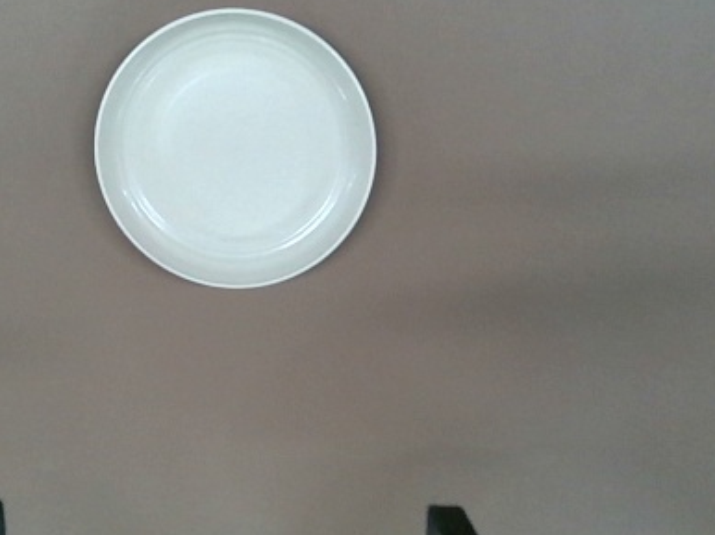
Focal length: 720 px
the beige plate at (236, 149), width
Options: 20.1 cm | 11.8 cm | 57.5 cm | 34.0 cm
Answer:
20.1 cm
Report the depth value at the beige plate at (236, 149).
Options: 12.6 cm | 20.3 cm | 32.7 cm | 52.5 cm
Answer:
52.5 cm
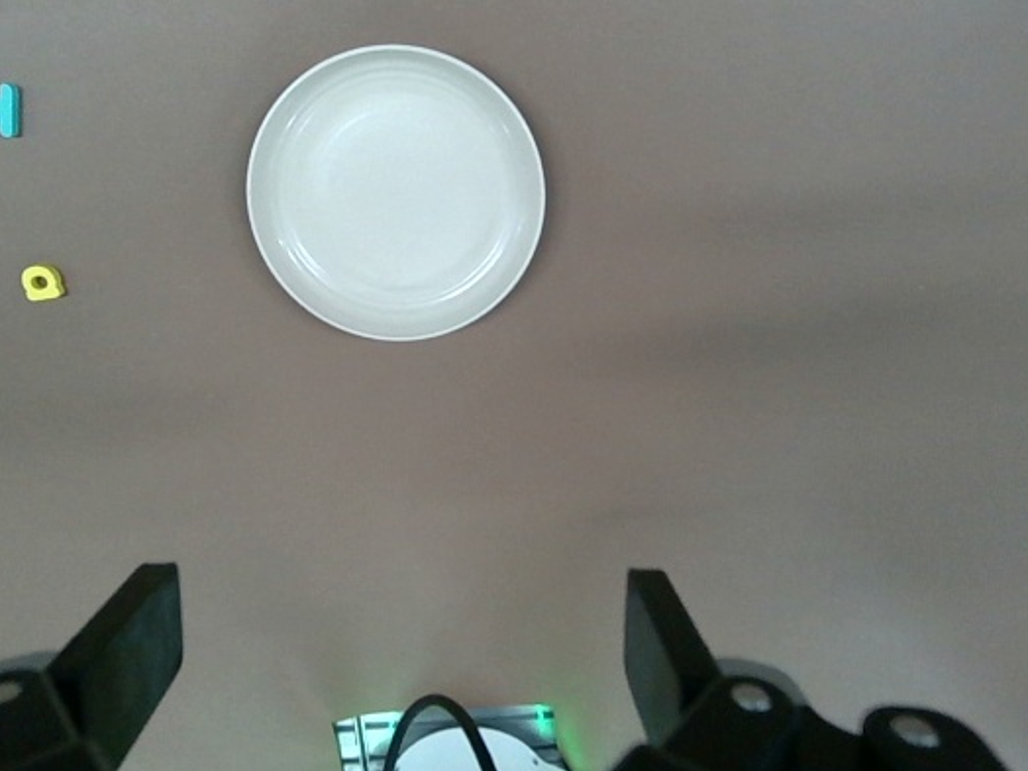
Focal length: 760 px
Report the depth value at the beige plate at (397, 193).
Options: 52.6 cm | 100.2 cm | 191.0 cm
Answer:
52.6 cm
